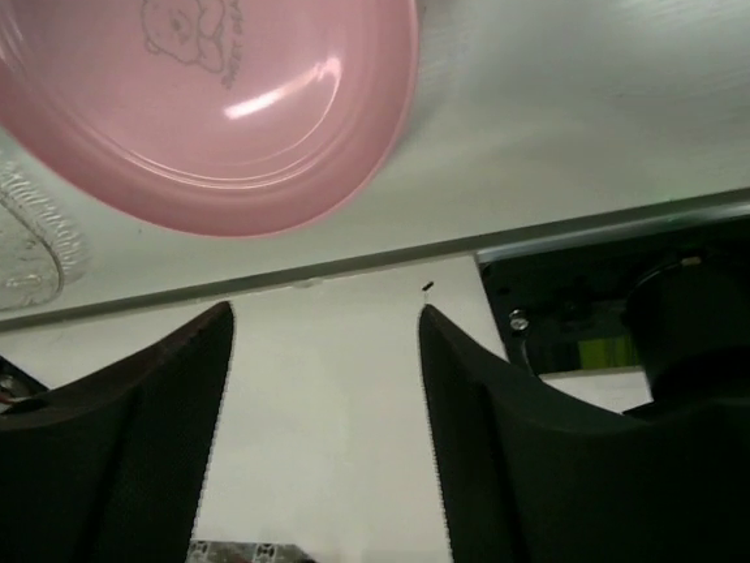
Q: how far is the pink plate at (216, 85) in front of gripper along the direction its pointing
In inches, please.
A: 4.9 in
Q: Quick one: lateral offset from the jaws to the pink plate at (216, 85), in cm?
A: left 5.4 cm
